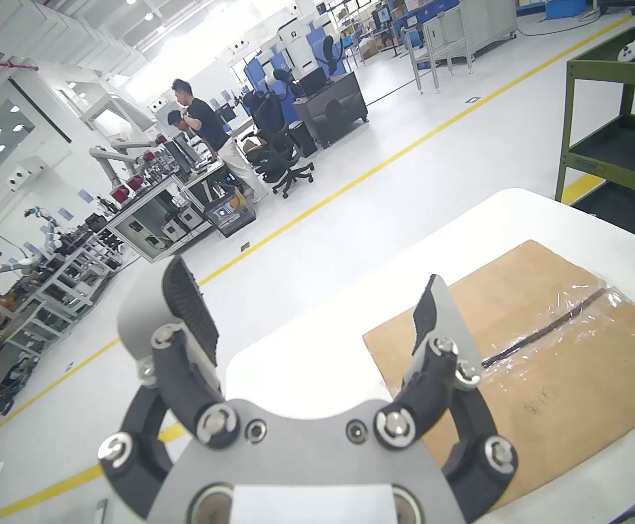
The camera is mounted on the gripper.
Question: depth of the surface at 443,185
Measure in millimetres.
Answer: 1623 millimetres

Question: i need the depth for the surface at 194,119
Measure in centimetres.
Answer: 245.9 centimetres

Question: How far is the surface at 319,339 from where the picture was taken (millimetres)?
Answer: 555 millimetres

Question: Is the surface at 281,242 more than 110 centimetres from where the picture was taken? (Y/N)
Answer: Y

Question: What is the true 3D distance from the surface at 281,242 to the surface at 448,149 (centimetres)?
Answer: 157.2 centimetres

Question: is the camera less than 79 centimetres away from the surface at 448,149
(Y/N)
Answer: N

